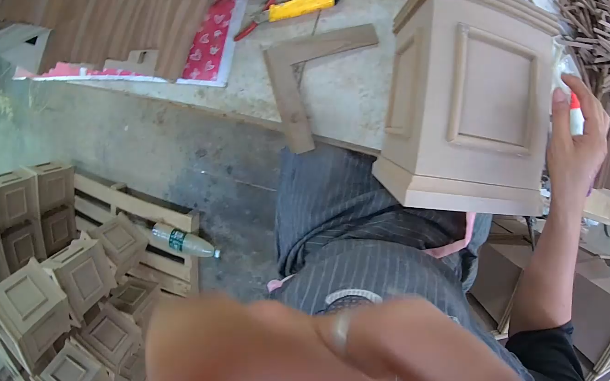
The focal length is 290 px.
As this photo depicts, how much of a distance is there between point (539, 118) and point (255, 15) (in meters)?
0.476

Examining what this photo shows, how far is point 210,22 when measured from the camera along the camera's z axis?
1.439 ft

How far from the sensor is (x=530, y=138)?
0.877 feet

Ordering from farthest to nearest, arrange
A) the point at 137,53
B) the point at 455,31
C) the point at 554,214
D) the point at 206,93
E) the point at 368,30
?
1. the point at 206,93
2. the point at 368,30
3. the point at 137,53
4. the point at 455,31
5. the point at 554,214

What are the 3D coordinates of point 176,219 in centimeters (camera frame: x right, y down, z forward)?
(-55.2, 13.0, 112.5)

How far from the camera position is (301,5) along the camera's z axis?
16.10 inches

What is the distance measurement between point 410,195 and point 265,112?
0.975 ft

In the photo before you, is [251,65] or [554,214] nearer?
[554,214]

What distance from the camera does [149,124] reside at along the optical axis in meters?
1.123

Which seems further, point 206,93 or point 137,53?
point 206,93

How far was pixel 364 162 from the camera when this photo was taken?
49.9 cm

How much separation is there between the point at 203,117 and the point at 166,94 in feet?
2.188

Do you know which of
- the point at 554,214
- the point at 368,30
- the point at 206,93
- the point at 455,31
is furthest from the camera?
the point at 206,93

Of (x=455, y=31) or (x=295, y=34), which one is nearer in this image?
(x=455, y=31)

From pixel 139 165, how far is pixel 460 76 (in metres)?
1.327

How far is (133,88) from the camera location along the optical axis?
46.6cm

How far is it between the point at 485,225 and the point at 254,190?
0.928 metres

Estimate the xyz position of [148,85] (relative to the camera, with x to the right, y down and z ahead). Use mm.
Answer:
(-310, -193, 466)

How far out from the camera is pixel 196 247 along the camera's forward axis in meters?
1.155

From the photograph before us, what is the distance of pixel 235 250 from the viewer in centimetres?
126.8

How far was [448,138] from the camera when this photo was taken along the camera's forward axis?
0.276 m

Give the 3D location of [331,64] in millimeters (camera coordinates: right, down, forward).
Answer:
(40, -212, 447)

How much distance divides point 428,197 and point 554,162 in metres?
0.146
